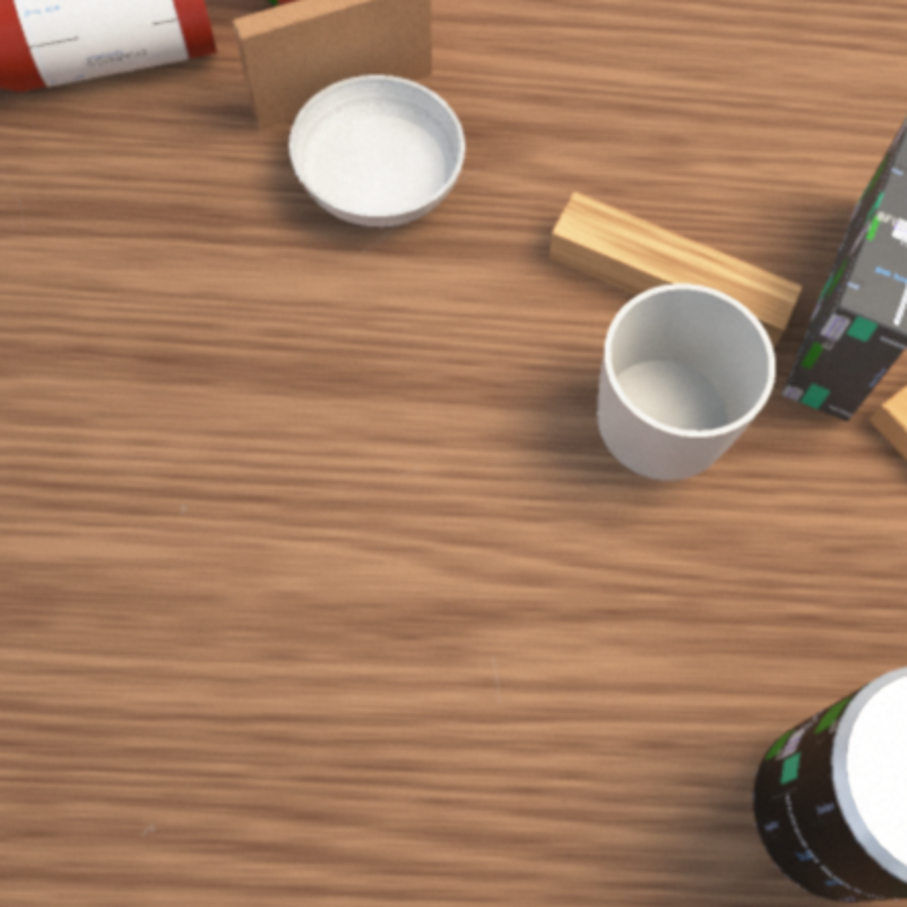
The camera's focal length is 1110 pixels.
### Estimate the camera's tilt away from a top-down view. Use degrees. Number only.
24

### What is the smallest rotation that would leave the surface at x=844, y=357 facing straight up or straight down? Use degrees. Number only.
90

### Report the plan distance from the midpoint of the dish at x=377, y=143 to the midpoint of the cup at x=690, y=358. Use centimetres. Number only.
19

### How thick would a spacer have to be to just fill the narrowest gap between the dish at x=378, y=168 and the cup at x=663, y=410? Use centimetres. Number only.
12

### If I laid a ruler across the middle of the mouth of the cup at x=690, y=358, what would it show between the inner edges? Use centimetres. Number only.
7

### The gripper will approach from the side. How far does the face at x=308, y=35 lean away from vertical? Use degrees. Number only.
0

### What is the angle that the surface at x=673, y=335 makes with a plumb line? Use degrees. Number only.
5

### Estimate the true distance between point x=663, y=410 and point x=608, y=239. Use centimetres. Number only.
9

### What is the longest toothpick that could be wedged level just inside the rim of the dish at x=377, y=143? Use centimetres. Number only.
8

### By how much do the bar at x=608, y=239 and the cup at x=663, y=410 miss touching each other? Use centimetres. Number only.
2

